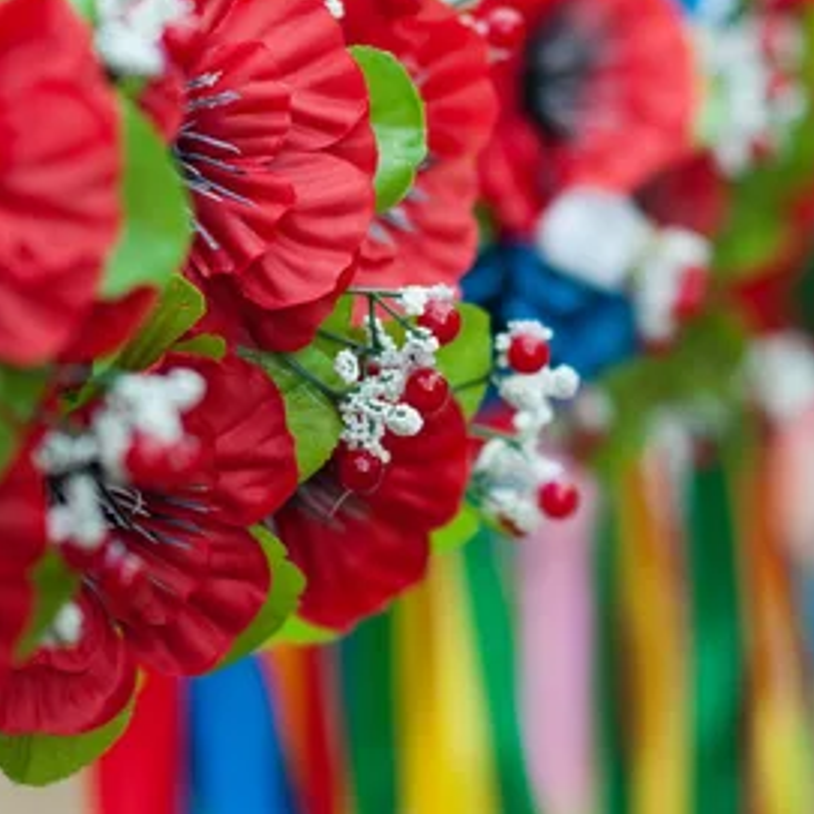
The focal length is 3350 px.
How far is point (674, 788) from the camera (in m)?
1.195
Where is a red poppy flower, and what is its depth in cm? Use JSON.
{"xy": [277, 166], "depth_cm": 63.9}
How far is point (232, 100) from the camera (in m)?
0.633
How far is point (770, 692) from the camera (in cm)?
119.7
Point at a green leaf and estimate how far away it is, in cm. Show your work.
Pixel: (145, 211)
Edges: (133, 103), (145, 286)
Size in the image = sqrt((145 - 133)**2 + (286 - 103)**2) = 183 px
Physical size ~ 3.2 cm
Depth = focal length * physical size / size in the image = 3350 * 3.2 / 183 = 58.6 cm
